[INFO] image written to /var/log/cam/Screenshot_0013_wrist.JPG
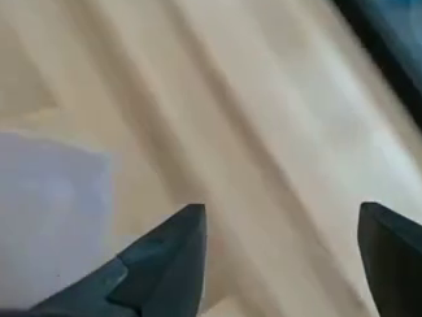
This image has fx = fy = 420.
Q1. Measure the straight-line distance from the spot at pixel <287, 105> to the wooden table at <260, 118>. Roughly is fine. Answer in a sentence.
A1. The actual distance between the spot at pixel <287, 105> and the wooden table at <260, 118> is close to 25 millimetres.

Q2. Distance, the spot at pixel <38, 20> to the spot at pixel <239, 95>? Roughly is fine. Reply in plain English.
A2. Straight-line distance, the spot at pixel <38, 20> to the spot at pixel <239, 95>: 103 millimetres.

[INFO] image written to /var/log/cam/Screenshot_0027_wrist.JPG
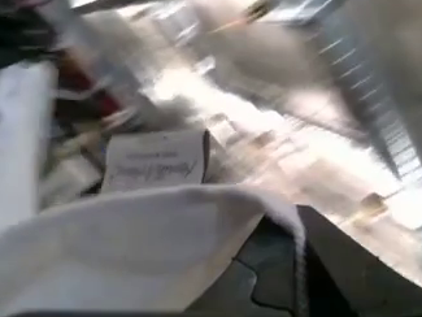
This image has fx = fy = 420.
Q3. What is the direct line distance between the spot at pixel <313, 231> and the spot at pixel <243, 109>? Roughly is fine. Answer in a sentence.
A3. Going straight from the spot at pixel <313, 231> to the spot at pixel <243, 109> covers 4639 millimetres.

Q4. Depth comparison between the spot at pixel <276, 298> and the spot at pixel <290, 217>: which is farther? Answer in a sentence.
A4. Of the spot at pixel <276, 298> and the spot at pixel <290, 217>, the one with the larger depth is the spot at pixel <290, 217>.

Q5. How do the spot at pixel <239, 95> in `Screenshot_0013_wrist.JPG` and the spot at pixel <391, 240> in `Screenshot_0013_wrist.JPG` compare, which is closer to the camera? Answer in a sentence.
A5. Looking at the spot at pixel <239, 95> in `Screenshot_0013_wrist.JPG` and the spot at pixel <391, 240> in `Screenshot_0013_wrist.JPG`, the camera sits closer to the spot at pixel <391, 240> in `Screenshot_0013_wrist.JPG`.

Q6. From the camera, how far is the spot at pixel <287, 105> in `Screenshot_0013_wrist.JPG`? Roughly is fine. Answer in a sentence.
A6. From the look of it, the spot at pixel <287, 105> in `Screenshot_0013_wrist.JPG` is 244 millimetres from the camera.

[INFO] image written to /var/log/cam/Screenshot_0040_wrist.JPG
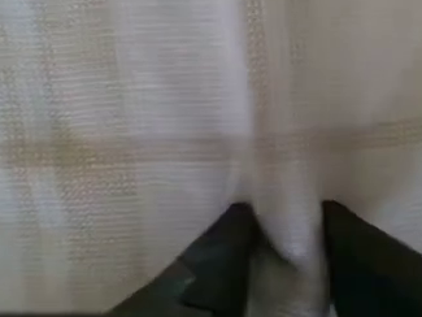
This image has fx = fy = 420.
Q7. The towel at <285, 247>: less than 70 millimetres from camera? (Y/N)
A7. N

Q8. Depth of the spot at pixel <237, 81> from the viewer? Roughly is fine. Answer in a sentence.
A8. From the lens, the spot at pixel <237, 81> is about 97 millimetres away.

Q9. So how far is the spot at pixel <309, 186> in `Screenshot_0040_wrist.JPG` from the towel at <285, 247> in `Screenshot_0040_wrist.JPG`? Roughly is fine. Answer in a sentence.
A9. Taking depth into account, the spot at pixel <309, 186> in `Screenshot_0040_wrist.JPG` and the towel at <285, 247> in `Screenshot_0040_wrist.JPG` are 16 millimetres apart.

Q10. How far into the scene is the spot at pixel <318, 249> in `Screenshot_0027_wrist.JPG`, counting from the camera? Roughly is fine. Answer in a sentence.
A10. The spot at pixel <318, 249> in `Screenshot_0027_wrist.JPG` appears at a camera distance of 76 millimetres.

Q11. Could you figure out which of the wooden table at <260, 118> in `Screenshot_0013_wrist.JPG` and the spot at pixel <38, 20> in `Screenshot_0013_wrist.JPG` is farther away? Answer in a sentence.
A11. Ranking the wooden table at <260, 118> in `Screenshot_0013_wrist.JPG` and the spot at pixel <38, 20> in `Screenshot_0013_wrist.JPG` by depth, the farther comes out as the wooden table at <260, 118> in `Screenshot_0013_wrist.JPG`.

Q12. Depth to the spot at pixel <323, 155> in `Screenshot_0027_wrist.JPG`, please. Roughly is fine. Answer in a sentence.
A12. The distance between the lens and the spot at pixel <323, 155> in `Screenshot_0027_wrist.JPG` is 3981 millimetres.

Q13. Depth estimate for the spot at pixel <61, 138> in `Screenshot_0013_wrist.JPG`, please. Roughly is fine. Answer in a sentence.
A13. The scene depth at the spot at pixel <61, 138> in `Screenshot_0013_wrist.JPG` is 173 millimetres.

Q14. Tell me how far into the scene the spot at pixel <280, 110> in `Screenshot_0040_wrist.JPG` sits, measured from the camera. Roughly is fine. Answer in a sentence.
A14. From where the picture was taken, the spot at pixel <280, 110> in `Screenshot_0040_wrist.JPG` is about 97 millimetres away.

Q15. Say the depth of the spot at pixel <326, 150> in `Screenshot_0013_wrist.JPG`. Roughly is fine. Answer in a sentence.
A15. The spot at pixel <326, 150> in `Screenshot_0013_wrist.JPG` has a depth from the camera of 242 millimetres.

